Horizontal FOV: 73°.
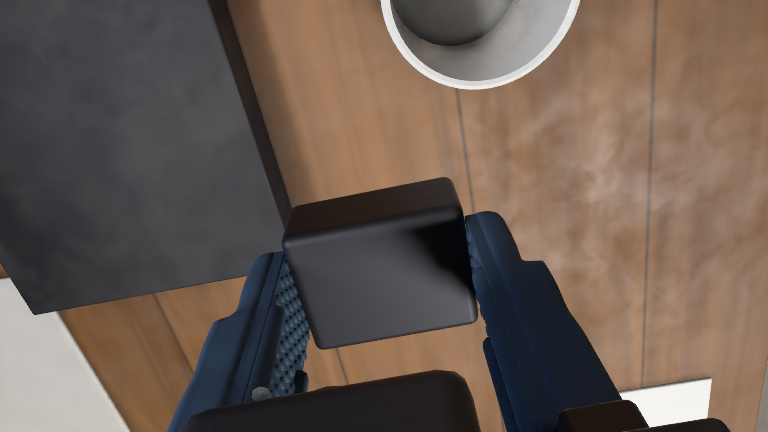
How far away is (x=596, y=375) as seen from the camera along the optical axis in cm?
8.8

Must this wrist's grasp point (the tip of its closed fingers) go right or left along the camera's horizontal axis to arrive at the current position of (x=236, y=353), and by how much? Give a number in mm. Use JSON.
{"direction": "left", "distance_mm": 32}

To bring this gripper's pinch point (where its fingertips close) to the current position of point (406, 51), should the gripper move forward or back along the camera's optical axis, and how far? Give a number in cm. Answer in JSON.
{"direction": "forward", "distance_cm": 8.2}

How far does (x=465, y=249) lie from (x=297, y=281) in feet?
0.161

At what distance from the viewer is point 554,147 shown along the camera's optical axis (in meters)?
0.364

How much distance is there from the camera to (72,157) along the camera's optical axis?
324mm

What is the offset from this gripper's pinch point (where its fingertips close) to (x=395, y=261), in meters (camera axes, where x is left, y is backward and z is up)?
(-0.003, 0.010, 0.004)

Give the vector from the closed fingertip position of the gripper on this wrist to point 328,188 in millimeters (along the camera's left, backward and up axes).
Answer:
(40, -218, 37)

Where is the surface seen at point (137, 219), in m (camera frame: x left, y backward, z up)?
(0.164, -0.344, -0.002)

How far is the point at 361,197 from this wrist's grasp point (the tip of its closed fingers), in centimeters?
2.3

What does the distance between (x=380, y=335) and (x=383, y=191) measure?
4.4 cm

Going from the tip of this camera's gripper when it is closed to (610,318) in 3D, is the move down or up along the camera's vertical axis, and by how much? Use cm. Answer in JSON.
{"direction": "down", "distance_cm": 6.9}

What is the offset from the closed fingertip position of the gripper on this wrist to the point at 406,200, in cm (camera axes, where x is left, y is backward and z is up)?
(-0.7, 0.8, 2.1)

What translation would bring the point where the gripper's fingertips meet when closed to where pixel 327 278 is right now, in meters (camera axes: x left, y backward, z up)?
(0.016, 0.008, -0.001)

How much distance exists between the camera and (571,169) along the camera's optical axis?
372mm

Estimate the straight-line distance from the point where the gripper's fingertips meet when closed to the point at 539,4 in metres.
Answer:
0.188

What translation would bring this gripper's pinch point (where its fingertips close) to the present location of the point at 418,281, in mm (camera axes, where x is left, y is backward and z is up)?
(-10, 7, -2)

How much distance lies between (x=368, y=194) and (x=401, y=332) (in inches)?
1.71

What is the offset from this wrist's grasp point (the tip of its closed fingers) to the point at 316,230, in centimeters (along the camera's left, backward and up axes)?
(1.9, 1.3, 1.3)

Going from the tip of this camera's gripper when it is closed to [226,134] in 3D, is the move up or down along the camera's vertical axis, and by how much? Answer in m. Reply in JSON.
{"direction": "up", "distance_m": 0.067}
